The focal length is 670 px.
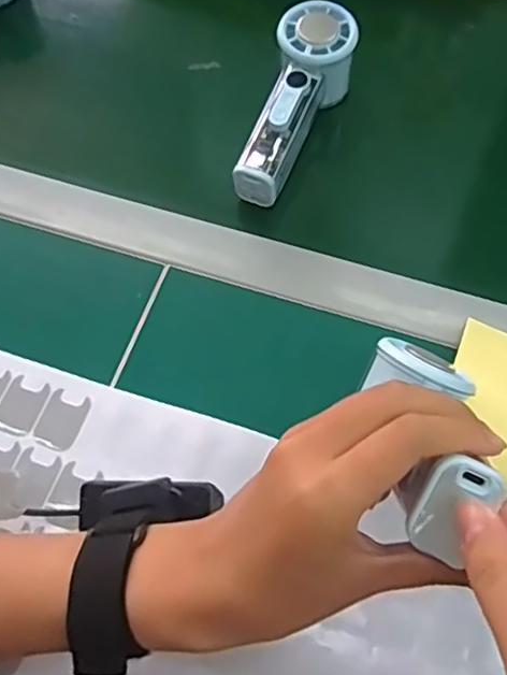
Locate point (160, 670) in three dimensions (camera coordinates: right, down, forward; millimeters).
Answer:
(-46, 165, 351)

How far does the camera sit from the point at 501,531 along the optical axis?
23.1 cm

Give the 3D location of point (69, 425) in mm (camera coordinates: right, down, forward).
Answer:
(-107, 50, 403)

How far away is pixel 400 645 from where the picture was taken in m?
0.350

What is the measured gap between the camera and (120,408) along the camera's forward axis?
0.403 meters

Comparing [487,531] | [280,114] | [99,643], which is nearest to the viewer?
[487,531]

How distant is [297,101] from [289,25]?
6.2 centimetres

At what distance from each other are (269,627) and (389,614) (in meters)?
0.106

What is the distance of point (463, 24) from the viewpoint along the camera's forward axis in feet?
2.075

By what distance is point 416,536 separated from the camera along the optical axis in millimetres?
254

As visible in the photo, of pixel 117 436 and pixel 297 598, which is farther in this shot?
pixel 117 436

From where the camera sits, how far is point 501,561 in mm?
221

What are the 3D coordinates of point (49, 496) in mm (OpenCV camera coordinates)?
(-113, 87, 388)

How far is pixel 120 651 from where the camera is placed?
0.288 m

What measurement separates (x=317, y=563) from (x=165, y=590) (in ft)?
0.222

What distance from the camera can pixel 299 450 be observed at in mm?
256

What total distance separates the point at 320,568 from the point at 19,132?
0.496m

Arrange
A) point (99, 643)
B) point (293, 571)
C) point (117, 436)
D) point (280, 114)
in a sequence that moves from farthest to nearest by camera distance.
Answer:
point (280, 114)
point (117, 436)
point (99, 643)
point (293, 571)

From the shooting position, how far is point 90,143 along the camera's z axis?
65.0 centimetres

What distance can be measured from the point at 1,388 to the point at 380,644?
258mm

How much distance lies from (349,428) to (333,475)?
0.068 feet

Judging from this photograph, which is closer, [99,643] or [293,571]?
[293,571]

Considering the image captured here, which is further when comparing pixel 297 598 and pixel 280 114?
pixel 280 114
